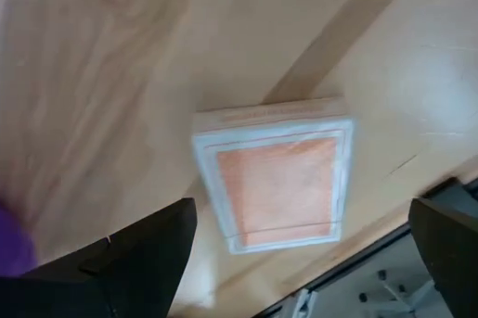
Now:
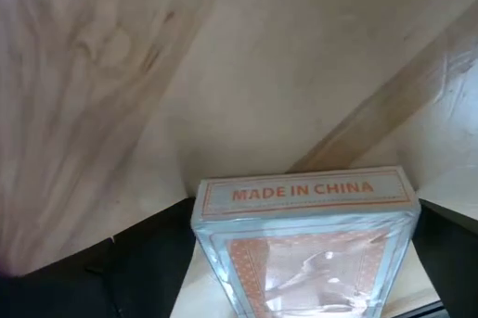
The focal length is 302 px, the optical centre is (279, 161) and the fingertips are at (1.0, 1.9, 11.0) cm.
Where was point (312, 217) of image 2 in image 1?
[278, 128]
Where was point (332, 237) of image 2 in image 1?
[295, 147]
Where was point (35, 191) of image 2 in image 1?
[61, 129]
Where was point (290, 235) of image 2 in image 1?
[263, 146]
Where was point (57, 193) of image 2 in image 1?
[79, 130]
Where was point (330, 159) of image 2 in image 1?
[291, 92]
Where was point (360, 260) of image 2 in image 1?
[319, 168]
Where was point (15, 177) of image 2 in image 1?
[45, 117]
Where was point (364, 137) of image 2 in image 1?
[315, 71]
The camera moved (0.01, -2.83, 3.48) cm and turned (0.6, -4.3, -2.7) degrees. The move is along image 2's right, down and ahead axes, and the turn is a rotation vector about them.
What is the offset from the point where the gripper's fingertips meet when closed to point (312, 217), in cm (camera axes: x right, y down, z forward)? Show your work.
Match in image 1: (278, 128)
Lens distortion: small
Corrected for the turn = (278, 128) rotated by (-0.6, 4.3, 2.7) degrees = (302, 132)
Shift in y = 132 - 217 = -85 px
Pixels from centre = 132 - 161 = -29 px
Depth = (focal length * move down - pixels from centre * move ahead) / shift = (302 * (-2.83) - (-29) * 3.48) / (-85) = (-854.66 - (-100.92)) / (-85) = -753.74 / (-85) = 8.9 cm
Right of the camera = (x - centre x) * depth / focal length = (312 - 279) * 8.9 / 302 = 1.0 cm
Down from the camera = (y - centre y) * depth / focal length = (217 - 161) * 8.9 / 302 = 1.7 cm
Offset = (right, down, depth) - fingertips = (1.0, 1.7, 8.9) - (1.0, 1.9, 11.0) = (0.0, -0.2, -2.1) cm
Would the fingertips close on that exact spot? yes
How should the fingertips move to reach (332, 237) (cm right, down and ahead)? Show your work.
Match in image 1: (295, 147)
Lens distortion: small
Corrected for the turn = (295, 147) rotated by (-0.6, 4.3, 2.7) degrees = (318, 151)
Shift in y = 151 - 237 = -86 px
Pixels from centre = 151 - 161 = -10 px
Depth = (focal length * move down - pixels from centre * move ahead) / shift = (302 * (-2.83) - (-10) * 3.48) / (-86) = (-854.66 - (-34.8)) / (-86) = -819.86 / (-86) = 9.5 cm
Right of the camera = (x - centre x) * depth / focal length = (332 - 279) * 9.5 / 302 = 1.7 cm
Down from the camera = (y - centre y) * depth / focal length = (237 - 161) * 9.5 / 302 = 2.4 cm
Offset = (right, down, depth) - fingertips = (1.7, 2.4, 9.5) - (1.0, 1.9, 11.0) = (0.7, 0.5, -1.5) cm
Would the fingertips close on that exact spot? yes
